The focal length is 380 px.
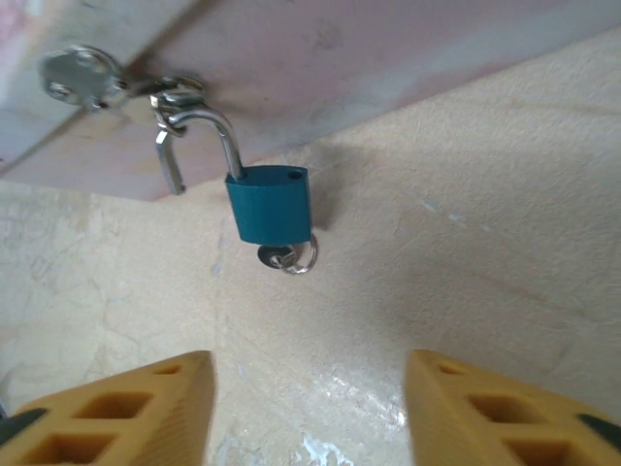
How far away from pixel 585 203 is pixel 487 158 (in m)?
0.024

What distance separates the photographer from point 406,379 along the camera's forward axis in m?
0.094

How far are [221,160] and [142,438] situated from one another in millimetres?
110

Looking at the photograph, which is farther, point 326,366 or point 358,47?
point 326,366

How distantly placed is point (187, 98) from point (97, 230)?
0.643 ft

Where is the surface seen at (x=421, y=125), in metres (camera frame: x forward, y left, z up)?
(0.111, -0.033, 0.030)

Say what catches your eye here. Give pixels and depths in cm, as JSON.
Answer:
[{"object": "shackle", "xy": [220, 131], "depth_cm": 9.8}, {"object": "key", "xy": [279, 256], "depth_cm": 13.4}, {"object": "clasp", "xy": [83, 78], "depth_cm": 8.0}, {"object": "padlock", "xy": [270, 206], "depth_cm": 11.1}]

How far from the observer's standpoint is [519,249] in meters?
0.092

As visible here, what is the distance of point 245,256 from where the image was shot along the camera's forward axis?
0.155 meters

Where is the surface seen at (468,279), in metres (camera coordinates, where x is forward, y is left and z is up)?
(0.099, -0.042, -0.013)

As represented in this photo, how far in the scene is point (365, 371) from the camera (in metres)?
0.116

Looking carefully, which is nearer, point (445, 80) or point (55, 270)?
point (445, 80)

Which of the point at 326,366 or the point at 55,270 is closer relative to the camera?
the point at 326,366

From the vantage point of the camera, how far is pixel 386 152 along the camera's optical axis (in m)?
0.118

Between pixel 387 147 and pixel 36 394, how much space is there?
335mm

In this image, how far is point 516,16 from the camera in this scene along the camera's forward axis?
0.084 meters

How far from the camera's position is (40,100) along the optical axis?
3.57 inches

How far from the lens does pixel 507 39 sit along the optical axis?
89 millimetres
